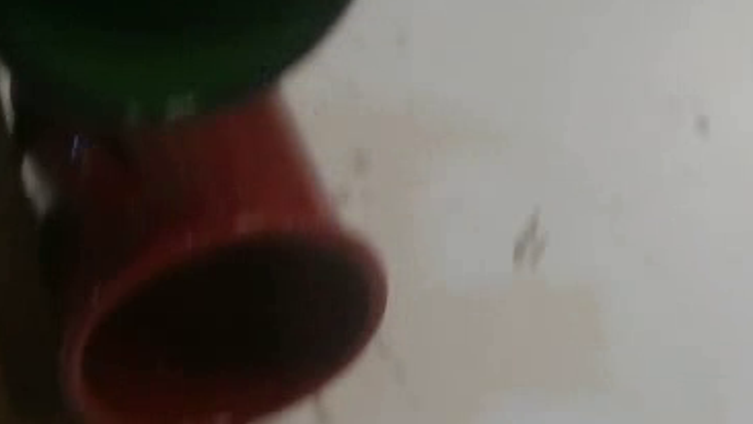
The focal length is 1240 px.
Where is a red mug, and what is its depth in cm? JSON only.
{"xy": [219, 291], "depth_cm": 44.5}
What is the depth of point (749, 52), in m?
0.60
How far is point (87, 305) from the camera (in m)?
0.35
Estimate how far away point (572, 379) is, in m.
0.49
